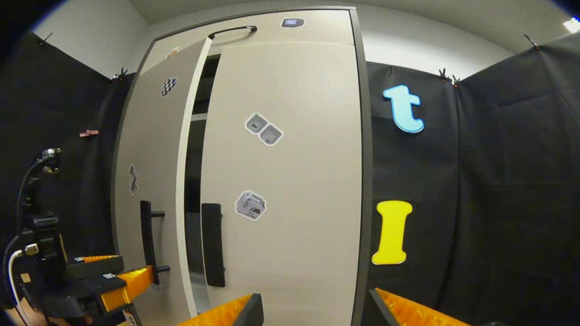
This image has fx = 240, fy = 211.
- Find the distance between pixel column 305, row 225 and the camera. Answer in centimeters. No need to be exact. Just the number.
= 33
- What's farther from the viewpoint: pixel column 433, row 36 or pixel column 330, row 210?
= pixel column 433, row 36
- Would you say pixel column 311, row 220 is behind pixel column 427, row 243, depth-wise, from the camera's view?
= No
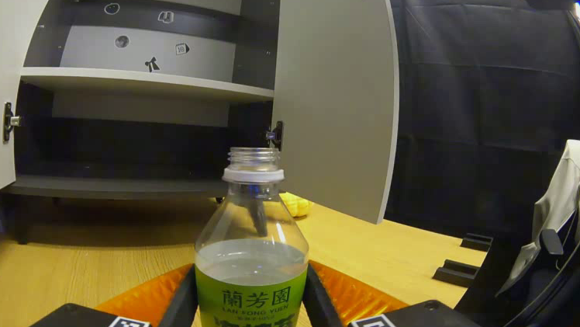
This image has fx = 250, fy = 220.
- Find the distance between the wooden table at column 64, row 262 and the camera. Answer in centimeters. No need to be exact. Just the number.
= 15
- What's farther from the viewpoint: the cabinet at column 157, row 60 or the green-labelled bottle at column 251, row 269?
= cabinet
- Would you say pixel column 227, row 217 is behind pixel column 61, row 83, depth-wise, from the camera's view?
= No
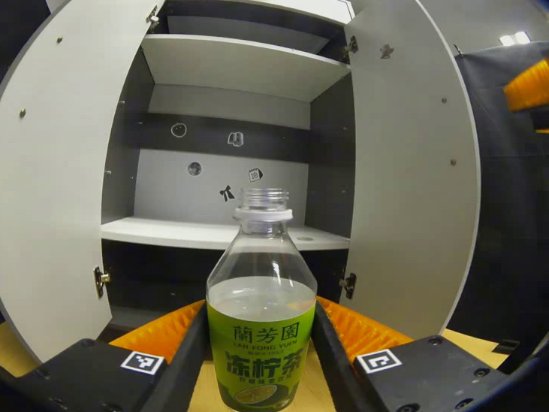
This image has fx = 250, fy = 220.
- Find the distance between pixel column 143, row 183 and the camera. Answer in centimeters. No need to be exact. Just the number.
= 37
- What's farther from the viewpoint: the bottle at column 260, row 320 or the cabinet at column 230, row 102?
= cabinet
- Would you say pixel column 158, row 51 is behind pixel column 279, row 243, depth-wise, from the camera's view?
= Yes
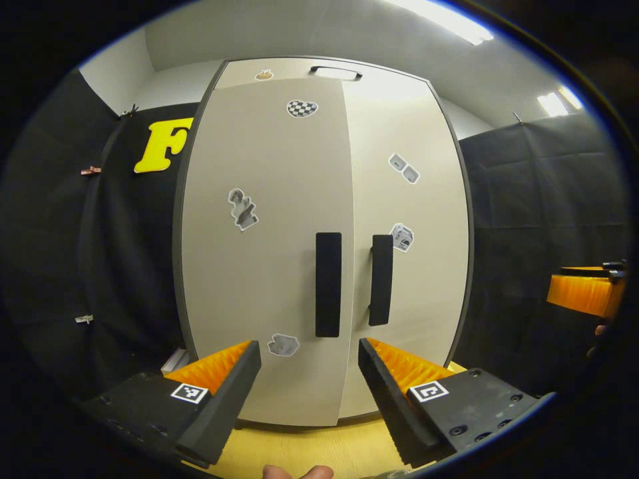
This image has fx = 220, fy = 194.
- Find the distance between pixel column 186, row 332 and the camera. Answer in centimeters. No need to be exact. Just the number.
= 26
